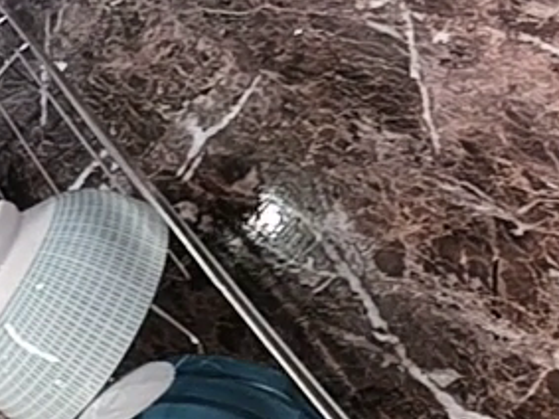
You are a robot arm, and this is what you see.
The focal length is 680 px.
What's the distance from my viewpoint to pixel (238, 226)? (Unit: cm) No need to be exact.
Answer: 34 centimetres.
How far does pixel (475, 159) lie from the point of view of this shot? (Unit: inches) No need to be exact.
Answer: About 12 inches from the camera.
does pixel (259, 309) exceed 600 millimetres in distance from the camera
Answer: Nope.
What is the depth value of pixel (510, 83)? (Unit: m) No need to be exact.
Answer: It's roughly 0.31 metres from the lens.
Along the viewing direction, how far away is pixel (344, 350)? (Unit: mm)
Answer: Close to 304 millimetres.
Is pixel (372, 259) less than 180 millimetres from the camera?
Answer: Nope.
